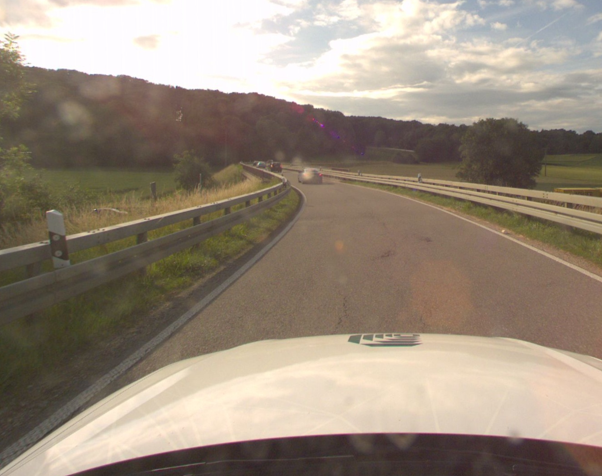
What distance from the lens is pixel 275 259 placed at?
8153mm

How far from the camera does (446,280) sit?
19.1ft

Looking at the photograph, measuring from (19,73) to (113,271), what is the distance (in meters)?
8.83

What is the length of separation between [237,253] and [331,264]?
2.30 meters

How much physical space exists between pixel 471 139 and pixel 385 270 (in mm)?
50937

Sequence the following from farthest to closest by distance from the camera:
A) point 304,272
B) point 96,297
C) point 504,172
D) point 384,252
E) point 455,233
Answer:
point 504,172 > point 455,233 > point 384,252 > point 304,272 > point 96,297

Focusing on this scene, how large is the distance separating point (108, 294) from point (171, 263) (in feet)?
5.48

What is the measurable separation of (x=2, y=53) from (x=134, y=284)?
7.67 m

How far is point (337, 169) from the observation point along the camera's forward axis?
49.8 metres

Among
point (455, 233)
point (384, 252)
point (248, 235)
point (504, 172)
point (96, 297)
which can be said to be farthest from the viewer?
point (504, 172)

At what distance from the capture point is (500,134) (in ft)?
154

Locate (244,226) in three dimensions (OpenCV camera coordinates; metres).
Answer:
(-1.31, -0.31, 11.58)

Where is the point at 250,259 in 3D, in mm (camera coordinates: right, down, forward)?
(-824, 349, 8402)

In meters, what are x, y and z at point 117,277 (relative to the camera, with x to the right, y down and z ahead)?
(-2.02, 0.41, 5.62)

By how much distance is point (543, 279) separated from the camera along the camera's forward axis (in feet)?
17.7

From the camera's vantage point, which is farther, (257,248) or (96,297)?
(257,248)

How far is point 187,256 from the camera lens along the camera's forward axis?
7914 millimetres

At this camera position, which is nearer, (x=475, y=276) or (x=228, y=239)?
(x=475, y=276)

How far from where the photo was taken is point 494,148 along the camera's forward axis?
50.8 m

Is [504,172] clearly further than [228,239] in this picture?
Yes

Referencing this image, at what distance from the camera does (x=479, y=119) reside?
50397mm

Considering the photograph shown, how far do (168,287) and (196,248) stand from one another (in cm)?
221

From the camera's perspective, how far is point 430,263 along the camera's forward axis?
6854 mm
